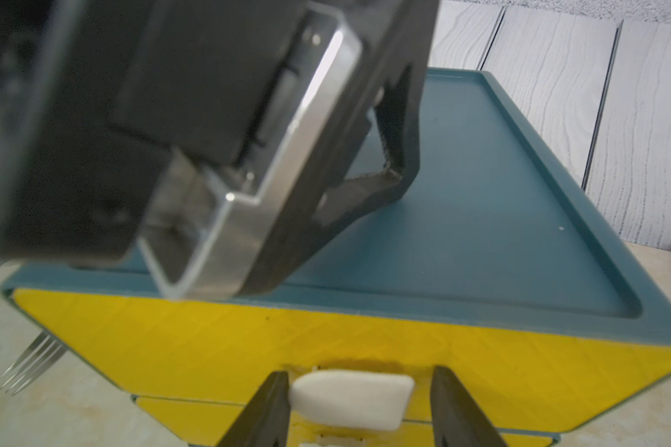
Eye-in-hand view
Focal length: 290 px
How far away along the pointing direction is the fork from the gripper fingertips? I need it in inches. 4.8
Relative to the hand, does the fork fall on the left or right? left
